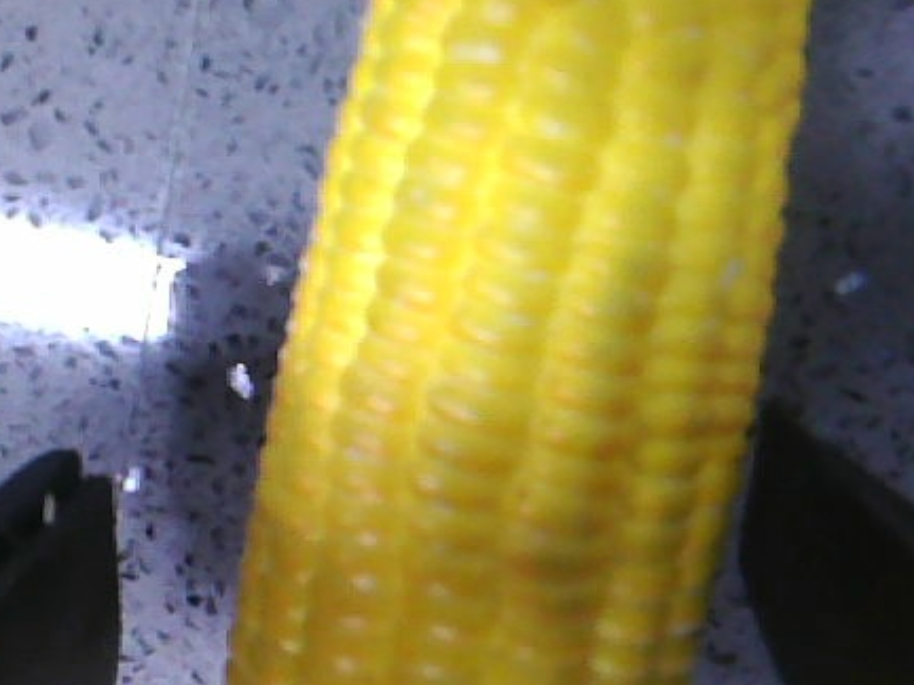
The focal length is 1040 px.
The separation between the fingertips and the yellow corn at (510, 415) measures 1.2 in.
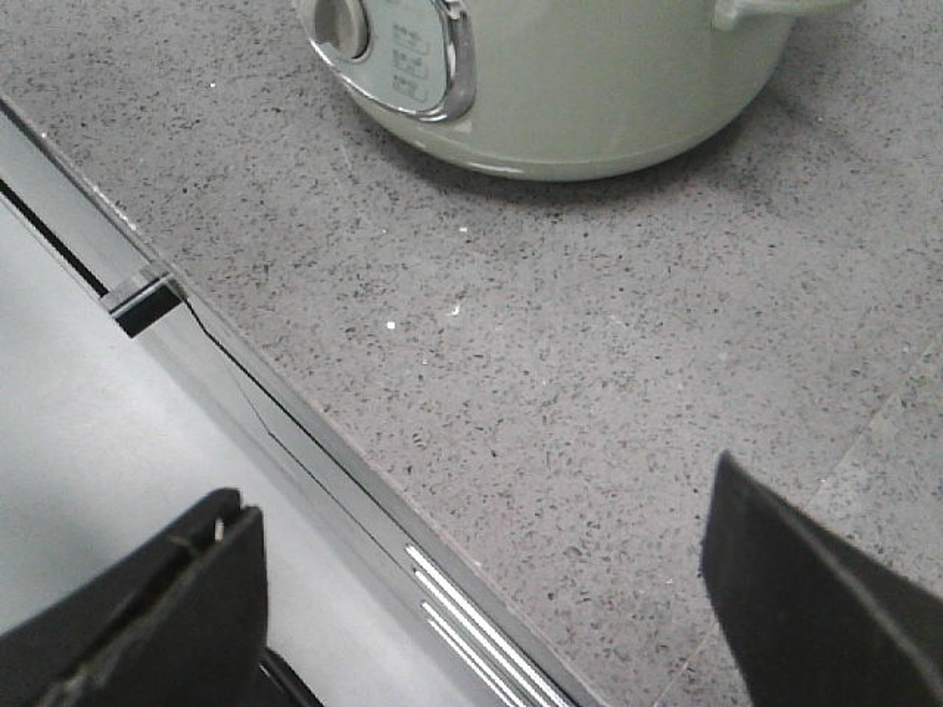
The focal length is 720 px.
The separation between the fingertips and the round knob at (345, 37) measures 9.7 in.
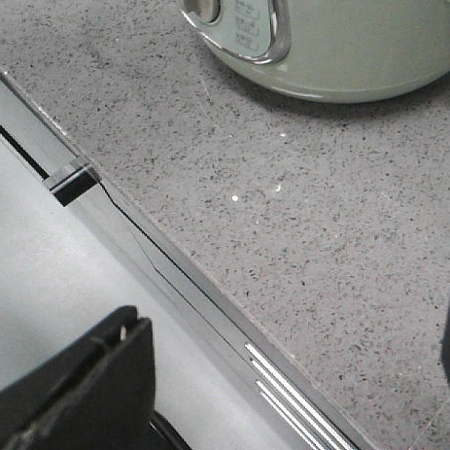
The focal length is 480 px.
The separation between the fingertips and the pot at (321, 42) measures 8.6 in.
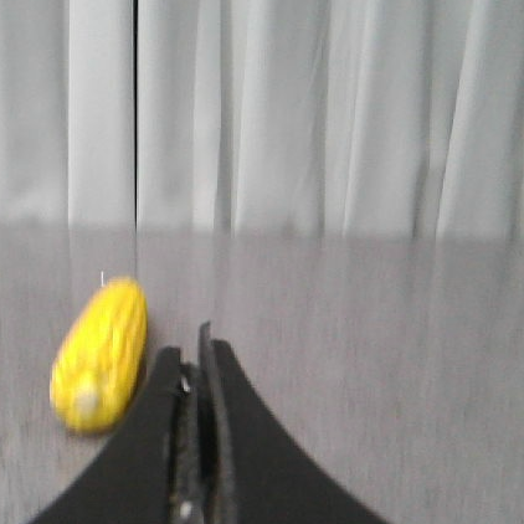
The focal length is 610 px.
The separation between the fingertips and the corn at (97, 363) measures 9.6 in.
